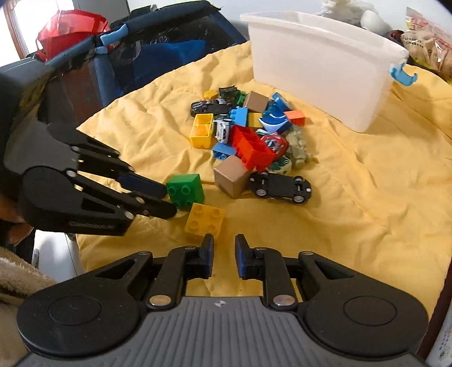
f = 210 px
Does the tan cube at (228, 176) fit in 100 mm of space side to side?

yes

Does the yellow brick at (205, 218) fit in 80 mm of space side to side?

yes

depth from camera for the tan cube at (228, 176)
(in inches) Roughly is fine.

8 in

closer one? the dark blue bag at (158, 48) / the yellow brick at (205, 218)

the yellow brick

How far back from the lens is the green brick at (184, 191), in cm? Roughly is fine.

21 cm

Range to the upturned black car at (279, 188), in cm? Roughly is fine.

21 cm

